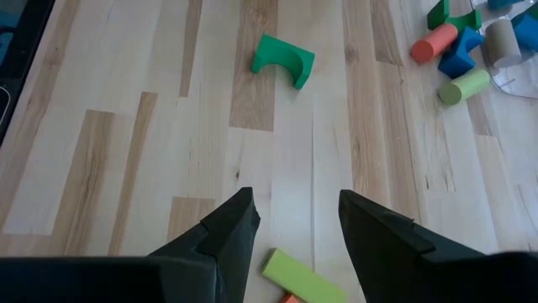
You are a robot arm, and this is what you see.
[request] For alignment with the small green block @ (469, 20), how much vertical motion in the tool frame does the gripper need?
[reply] up by 3.8 in
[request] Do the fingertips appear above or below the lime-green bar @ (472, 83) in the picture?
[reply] below
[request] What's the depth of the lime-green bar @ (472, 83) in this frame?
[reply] 13.1 in
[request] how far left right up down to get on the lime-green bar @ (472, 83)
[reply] right by 9.2 in, then up by 0.8 in
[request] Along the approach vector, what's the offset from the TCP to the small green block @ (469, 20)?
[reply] 12.7 in
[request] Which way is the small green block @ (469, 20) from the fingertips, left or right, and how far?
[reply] right by 10.3 in
